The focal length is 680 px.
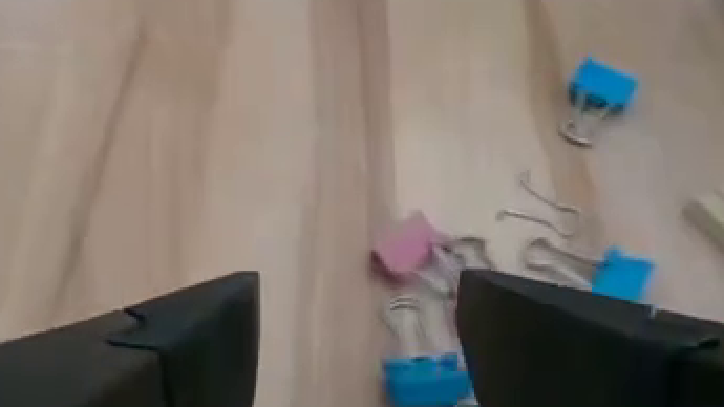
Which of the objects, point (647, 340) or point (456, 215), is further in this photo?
point (456, 215)

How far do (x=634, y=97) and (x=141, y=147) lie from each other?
133 millimetres

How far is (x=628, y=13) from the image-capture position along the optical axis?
0.701 ft

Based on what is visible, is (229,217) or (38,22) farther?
(38,22)

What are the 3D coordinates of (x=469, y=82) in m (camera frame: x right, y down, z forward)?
(0.029, -0.033, 0.191)

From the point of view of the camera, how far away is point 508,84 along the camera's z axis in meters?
0.191

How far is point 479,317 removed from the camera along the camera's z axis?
0.333ft

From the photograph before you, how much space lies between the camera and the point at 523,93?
19.0cm

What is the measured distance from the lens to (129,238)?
0.152 metres

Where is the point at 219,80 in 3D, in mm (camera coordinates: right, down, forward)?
(-39, -34, 183)

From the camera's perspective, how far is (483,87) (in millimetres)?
190

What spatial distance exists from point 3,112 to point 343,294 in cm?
10.3

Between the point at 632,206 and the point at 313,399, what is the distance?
0.298 ft

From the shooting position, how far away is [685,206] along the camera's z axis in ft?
0.564

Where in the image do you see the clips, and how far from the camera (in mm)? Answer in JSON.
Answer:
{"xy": [427, 378], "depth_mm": 138}

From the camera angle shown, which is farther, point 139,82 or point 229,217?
point 139,82

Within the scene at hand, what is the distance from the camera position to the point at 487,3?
21.1 centimetres

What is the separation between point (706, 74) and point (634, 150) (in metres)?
0.040
